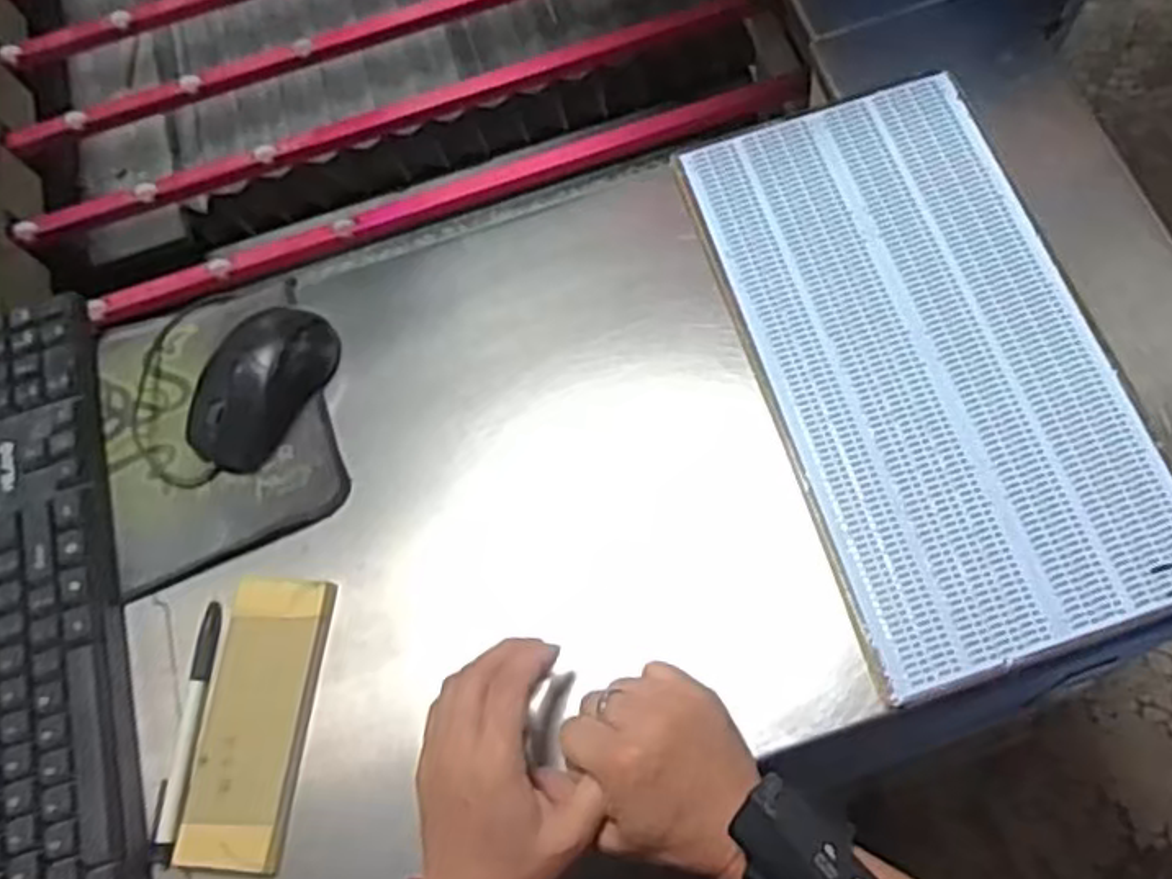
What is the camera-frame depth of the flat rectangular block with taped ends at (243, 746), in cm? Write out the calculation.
Edges: (283, 580), (222, 873)
Real span across the line of sight ~ 16.3 cm
Span in pixels = sqrt((283 - 222)**2 + (873 - 580)**2) = 299 px
Focal length ~ 1010 px
Depth = focal length * real span / span in pixels = 1010 * 16.3 / 299 = 55.1 cm
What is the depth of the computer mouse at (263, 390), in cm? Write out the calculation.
Edges: (314, 312), (200, 459)
Real span across the line of sight ~ 11.4 cm
Span in pixels = sqrt((314 - 200)**2 + (459 - 312)**2) = 186 px
Depth = focal length * real span / span in pixels = 1010 * 11.4 / 186 = 61.9 cm
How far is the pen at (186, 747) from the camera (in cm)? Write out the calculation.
Edges: (215, 602), (159, 855)
Real span across the line of sight ~ 14.2 cm
Span in pixels = sqrt((215 - 159)**2 + (855 - 602)**2) = 259 px
Depth = focal length * real span / span in pixels = 1010 * 14.2 / 259 = 55.4 cm
